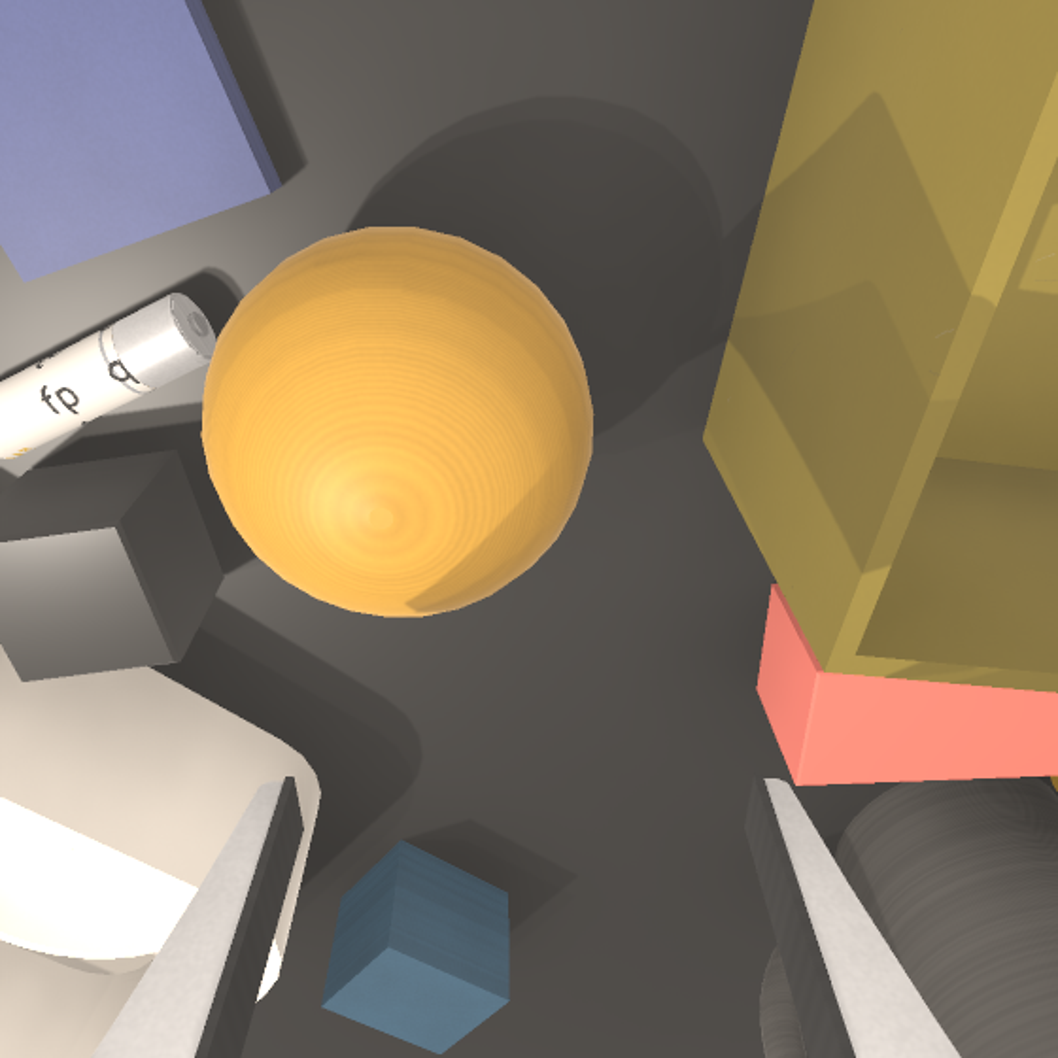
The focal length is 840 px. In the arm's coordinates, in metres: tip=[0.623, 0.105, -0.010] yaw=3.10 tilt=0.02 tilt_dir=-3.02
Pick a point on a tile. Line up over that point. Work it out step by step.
Tile: at (116, 127)
Spot straight below the gripper: (514, 507)
Error right in the picture ≈ -0.068 m
Error up in the picture ≈ 0.080 m
Picture right, in the arm's axes = (cos(yaw), sin(yaw)) = (cos(3.10), sin(3.10)) = (-0.999, 0.042)
Picture up, in the arm's axes = (-sin(yaw), cos(yaw)) = (-0.042, -0.999)
Move = error right × picture right + error up × picture up = -0.068 × (-0.999, 0.042) + 0.080 × (-0.042, -0.999) = (0.065, -0.083) m
Goal = tip + move = (0.623, 0.105) + (0.065, -0.083) = (0.688, 0.022) m
Distance to move = √(0.065² + (-0.083)²) = 0.105 m
Already lined up (within 0.02 m)? 0.105 ≥ 0.02, so no
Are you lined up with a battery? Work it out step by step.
Battery: at (102, 373)
Spot straight below the gripper: (514, 507)
Error right in the picture ≈ -0.080 m
Error up in the picture ≈ 0.038 m
Picture right, in the arm's axes = (cos(yaw), sin(yaw)) = (cos(3.10), sin(3.10)) = (-0.999, 0.042)
Picture up, in the arm's axes = (-sin(yaw), cos(yaw)) = (-0.042, -0.999)
Move = error right × picture right + error up × picture up = -0.080 × (-0.999, 0.042) + 0.038 × (-0.042, -0.999) = (0.078, -0.041) m
Goal = tip + move = (0.623, 0.105) + (0.078, -0.041) = (0.701, 0.064) m
Distance to move = √(0.078² + (-0.041)²) = 0.088 m
Lined up (within 0.02 m)? 0.088 ≥ 0.02, so no
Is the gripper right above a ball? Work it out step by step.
Ball: at (397, 422)
Spot straight below the gripper: (514, 507)
Error right in the picture ≈ -0.017 m
Error up in the picture ≈ 0.047 m
Picture right, in the arm's axes = (cos(yaw), sin(yaw)) = (cos(3.10), sin(3.10)) = (-0.999, 0.042)
Picture up, in the arm's axes = (-sin(yaw), cos(yaw)) = (-0.042, -0.999)
Move = error right × picture right + error up × picture up = -0.017 × (-0.999, 0.042) + 0.047 × (-0.042, -0.999) = (0.015, -0.048) m
Goal = tip + move = (0.623, 0.105) + (0.015, -0.048) = (0.638, 0.057) m
Distance to move = √(0.015² + (-0.048)²) = 0.050 m
Lined up (within 0.02 m)? 0.050 ≥ 0.02, so no
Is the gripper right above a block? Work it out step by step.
Block: at (102, 567)
Spot straight below the gripper: (514, 507)
Error right in the picture ≈ -0.079 m
Error up in the picture ≈ 0.006 m, after correcting for the viewing angle (in raw pixels, the point is below the landing spot)
Picture right, in the arm's axes = (cos(yaw), sin(yaw)) = (cos(3.10), sin(3.10)) = (-0.999, 0.042)
Picture up, in the arm's axes = (-sin(yaw), cos(yaw)) = (-0.042, -0.999)
Move = error right × picture right + error up × picture up = -0.079 × (-0.999, 0.042) + 0.006 × (-0.042, -0.999) = (0.079, -0.009) m
Goal = tip + move = (0.623, 0.105) + (0.079, -0.009) = (0.702, 0.096) m
Distance to move = √(0.079² + (-0.009)²) = 0.080 m
Lined up (within 0.02 m)? 0.080 ≥ 0.02, so no
